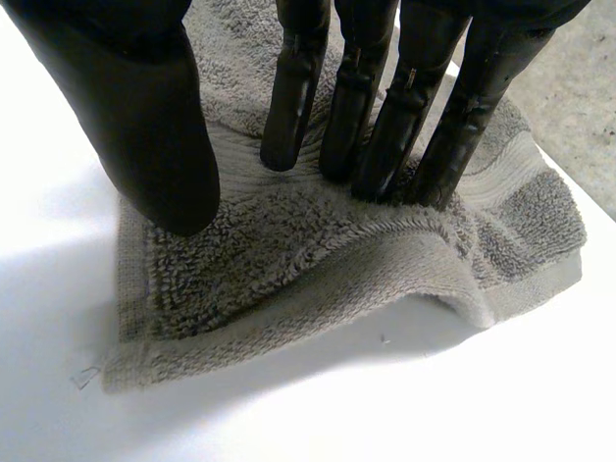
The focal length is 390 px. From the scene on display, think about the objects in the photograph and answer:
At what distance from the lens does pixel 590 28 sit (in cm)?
55.5

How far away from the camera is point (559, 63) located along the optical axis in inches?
23.02

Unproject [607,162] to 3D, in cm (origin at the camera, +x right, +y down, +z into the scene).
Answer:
(44.0, -10.1, 56.3)

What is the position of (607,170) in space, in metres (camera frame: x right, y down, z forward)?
(0.441, -0.090, 0.565)

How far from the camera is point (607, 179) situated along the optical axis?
1.858 feet

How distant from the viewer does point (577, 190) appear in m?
0.574

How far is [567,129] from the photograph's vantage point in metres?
0.590

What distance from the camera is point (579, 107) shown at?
0.577 m

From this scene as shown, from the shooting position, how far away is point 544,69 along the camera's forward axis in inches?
23.55

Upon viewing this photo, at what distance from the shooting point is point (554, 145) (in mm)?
604

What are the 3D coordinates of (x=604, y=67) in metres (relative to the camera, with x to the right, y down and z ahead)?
(0.426, -0.235, 0.550)

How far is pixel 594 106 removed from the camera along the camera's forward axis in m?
0.564
